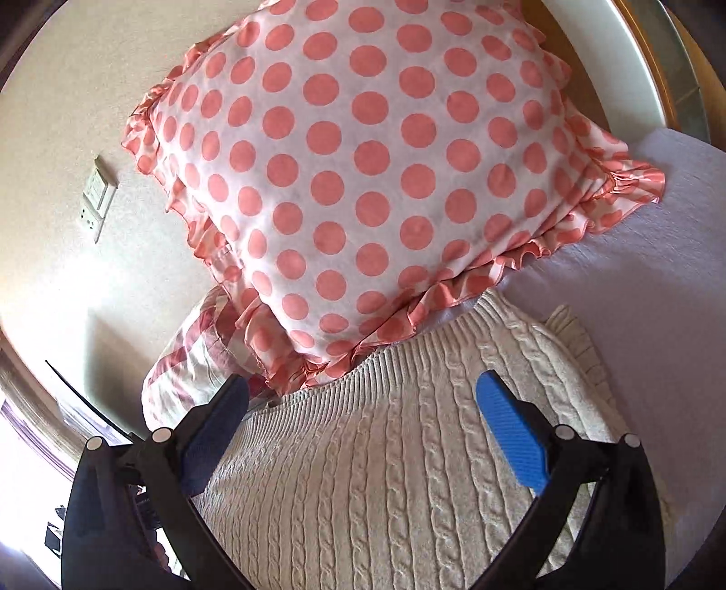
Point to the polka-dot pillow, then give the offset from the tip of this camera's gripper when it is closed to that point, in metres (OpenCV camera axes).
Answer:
[363, 158], offset (0.000, -0.143, 0.071)

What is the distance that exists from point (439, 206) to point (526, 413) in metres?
0.175

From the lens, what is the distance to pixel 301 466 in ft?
0.740

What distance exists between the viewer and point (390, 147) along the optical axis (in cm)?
19.5

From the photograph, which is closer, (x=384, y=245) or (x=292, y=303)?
(x=384, y=245)

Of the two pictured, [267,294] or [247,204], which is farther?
[267,294]

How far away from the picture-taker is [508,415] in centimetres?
8.2

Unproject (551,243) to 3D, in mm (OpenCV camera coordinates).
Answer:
(177, -49, 216)

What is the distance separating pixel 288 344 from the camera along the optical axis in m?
0.319

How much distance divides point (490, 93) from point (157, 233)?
19.38 inches

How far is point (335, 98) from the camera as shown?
0.177 meters

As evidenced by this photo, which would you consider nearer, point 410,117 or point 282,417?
point 410,117

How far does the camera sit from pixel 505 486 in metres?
0.112

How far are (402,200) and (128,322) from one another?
67.1cm

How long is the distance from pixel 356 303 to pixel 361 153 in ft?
0.429

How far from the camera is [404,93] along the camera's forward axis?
0.172 meters

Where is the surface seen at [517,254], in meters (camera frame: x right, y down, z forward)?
(0.145, -0.038, 0.232)

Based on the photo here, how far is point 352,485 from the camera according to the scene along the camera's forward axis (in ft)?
0.587
